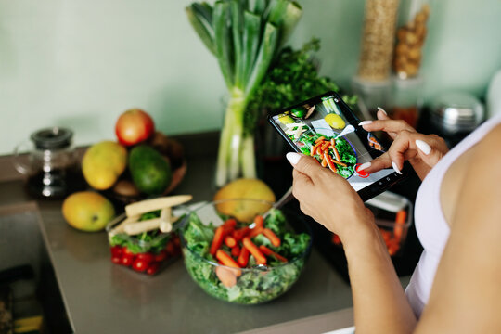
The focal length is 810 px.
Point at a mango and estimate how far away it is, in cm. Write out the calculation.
Pixel: (244, 193)
Endpoints: (213, 199), (274, 195)
Span in pixels = √((274 − 213)² + (199 − 195)²) = 61 px
True span ≈ 11.5 cm
Depth = focal length × true span ÷ span in pixels = 810 × 11.5 ÷ 61 = 152.7 cm
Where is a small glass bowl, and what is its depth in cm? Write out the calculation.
Pixel: (142, 249)
Endpoints: (109, 241), (179, 255)
Span in pixels = √((179 − 109)² + (255 − 241)²) = 71 px
True span ≈ 12.6 cm
Depth = focal length × true span ÷ span in pixels = 810 × 12.6 ÷ 71 = 143.7 cm
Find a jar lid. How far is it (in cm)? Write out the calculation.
Pixel: (457, 111)
Endpoints: (431, 110), (483, 113)
Span in pixels = √((483 − 431)² + (113 − 110)²) = 52 px
True span ≈ 11.8 cm
Depth = focal length × true span ÷ span in pixels = 810 × 11.8 ÷ 52 = 183.8 cm
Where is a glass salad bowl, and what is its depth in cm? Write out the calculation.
Pixel: (244, 250)
Endpoints: (181, 243), (308, 255)
Span in pixels = √((308 − 181)² + (255 − 243)²) = 128 px
True span ≈ 21.6 cm
Depth = focal length × true span ÷ span in pixels = 810 × 21.6 ÷ 128 = 136.7 cm
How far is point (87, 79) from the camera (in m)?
1.642
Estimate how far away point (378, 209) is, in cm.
155.5
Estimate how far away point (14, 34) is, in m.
1.554
